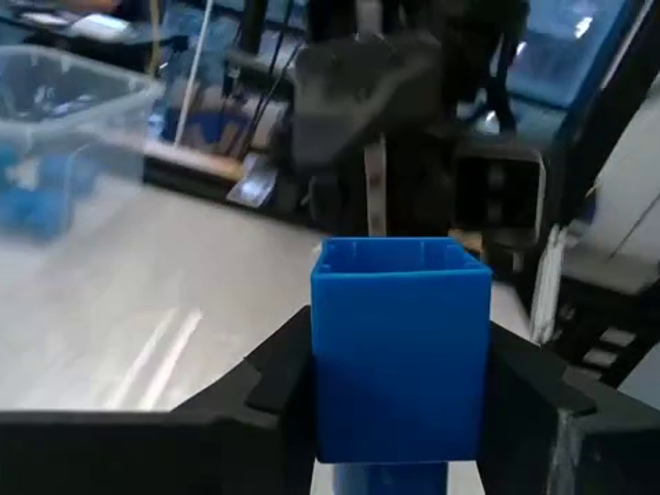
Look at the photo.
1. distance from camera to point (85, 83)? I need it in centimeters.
~55.5 cm
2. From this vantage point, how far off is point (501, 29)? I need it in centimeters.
~23.8 cm
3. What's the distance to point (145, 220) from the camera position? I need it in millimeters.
~558 mm
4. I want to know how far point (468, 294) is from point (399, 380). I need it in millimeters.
~20 mm
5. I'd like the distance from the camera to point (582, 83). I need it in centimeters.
~292.4 cm
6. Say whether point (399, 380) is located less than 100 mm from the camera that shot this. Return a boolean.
true
